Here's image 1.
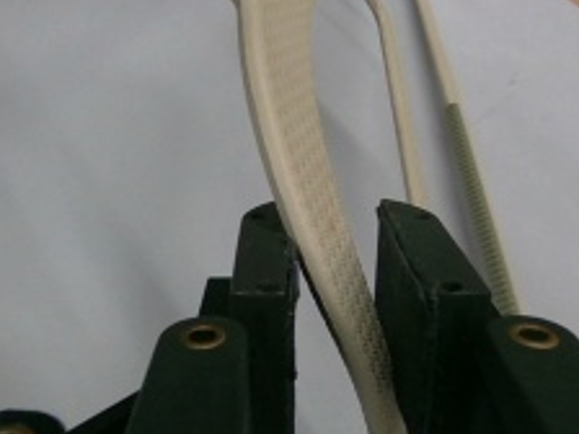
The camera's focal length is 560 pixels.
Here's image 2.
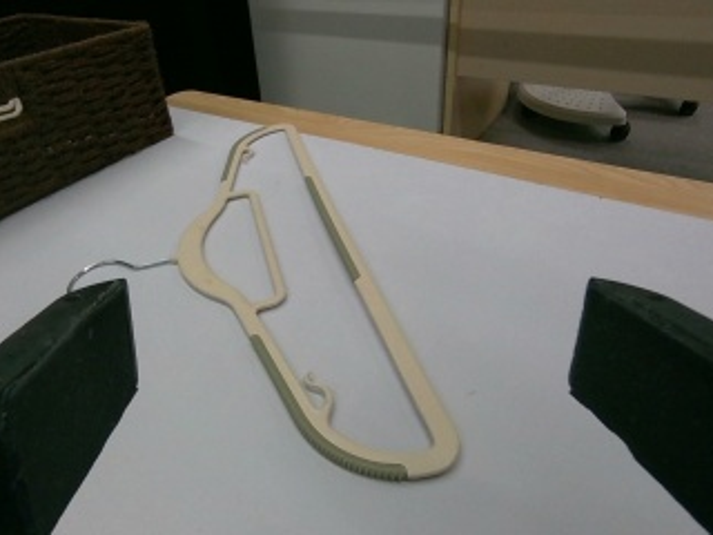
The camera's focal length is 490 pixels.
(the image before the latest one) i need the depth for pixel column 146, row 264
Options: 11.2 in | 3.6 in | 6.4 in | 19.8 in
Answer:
6.4 in
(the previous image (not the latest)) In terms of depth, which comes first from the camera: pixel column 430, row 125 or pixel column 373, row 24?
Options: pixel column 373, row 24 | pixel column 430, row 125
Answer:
pixel column 430, row 125
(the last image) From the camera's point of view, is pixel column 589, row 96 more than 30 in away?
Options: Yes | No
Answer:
Yes
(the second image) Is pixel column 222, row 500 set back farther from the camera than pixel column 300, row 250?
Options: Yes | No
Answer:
No
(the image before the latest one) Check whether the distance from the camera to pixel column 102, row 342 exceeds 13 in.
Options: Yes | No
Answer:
No
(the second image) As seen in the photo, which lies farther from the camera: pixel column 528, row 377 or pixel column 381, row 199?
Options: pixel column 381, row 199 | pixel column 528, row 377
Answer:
pixel column 381, row 199
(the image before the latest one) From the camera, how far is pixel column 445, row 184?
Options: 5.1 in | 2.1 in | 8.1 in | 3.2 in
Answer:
8.1 in
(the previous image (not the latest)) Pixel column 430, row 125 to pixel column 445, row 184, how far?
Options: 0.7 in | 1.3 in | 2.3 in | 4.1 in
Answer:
1.3 in
